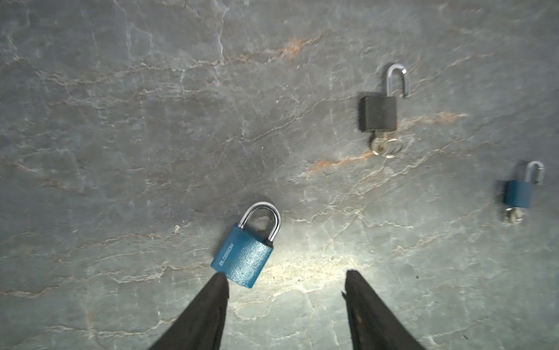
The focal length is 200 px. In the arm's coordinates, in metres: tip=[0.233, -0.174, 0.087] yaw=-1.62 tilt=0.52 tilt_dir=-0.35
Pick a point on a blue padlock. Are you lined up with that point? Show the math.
Blue padlock: pixel (242, 260)
Where the gripper would land: (267, 241)
Error right in the image ≈ -0.020 m
Error up in the image ≈ -0.011 m
Image right, in the arm's axes = (cos(yaw), sin(yaw)) = (cos(-1.62), sin(-1.62)) = (-0.049, -0.999)
Image up, in the arm's axes = (-sin(yaw), cos(yaw)) = (0.999, -0.049)
Move = error right · image right + error up · image up = -0.020 · (-0.049, -0.999) + (-0.011) · (0.999, -0.049) = (-0.010, 0.021) m
Target = tip + move = (0.233, -0.174) + (-0.010, 0.021) = (0.223, -0.153) m
Length of the move = √((-0.010)² + 0.021²) = 0.023 m
Lined up (within 0.02 m)? 0.023 ≥ 0.02, so no
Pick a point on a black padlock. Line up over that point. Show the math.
Black padlock: pixel (378, 113)
Where the gripper would land: (267, 241)
Error right in the image ≈ 0.096 m
Error up in the image ≈ 0.101 m
Image right, in the arm's axes = (cos(yaw), sin(yaw)) = (cos(-1.62), sin(-1.62)) = (-0.049, -0.999)
Image up, in the arm's axes = (-sin(yaw), cos(yaw)) = (0.999, -0.049)
Move = error right · image right + error up · image up = 0.096 · (-0.049, -0.999) + 0.101 · (0.999, -0.049) = (0.096, -0.101) m
Target = tip + move = (0.233, -0.174) + (0.096, -0.101) = (0.329, -0.275) m
Length of the move = √(0.096² + (-0.101)²) = 0.139 m
Lined up before the move (within 0.02 m)? 0.139 ≥ 0.02, so no
